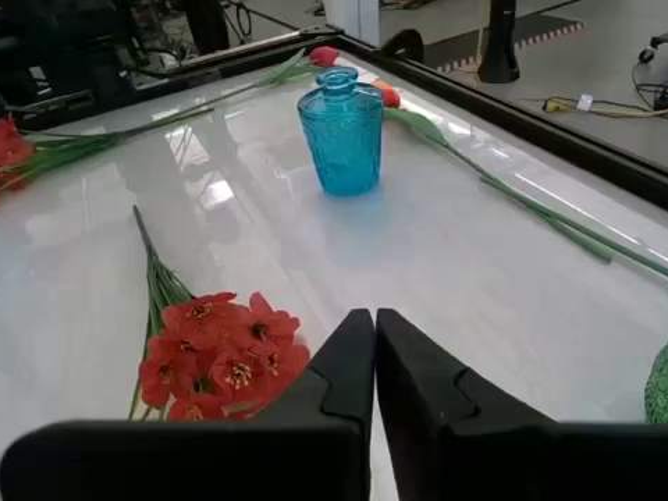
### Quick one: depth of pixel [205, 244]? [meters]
Approximately 0.371 meters

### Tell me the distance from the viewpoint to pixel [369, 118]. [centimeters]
Approximately 35.6 centimeters

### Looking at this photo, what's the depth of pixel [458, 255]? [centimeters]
Approximately 31.8 centimeters

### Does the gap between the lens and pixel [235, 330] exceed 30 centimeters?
No

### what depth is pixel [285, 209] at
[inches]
Approximately 15.5 inches

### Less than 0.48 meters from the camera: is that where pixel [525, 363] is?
Yes

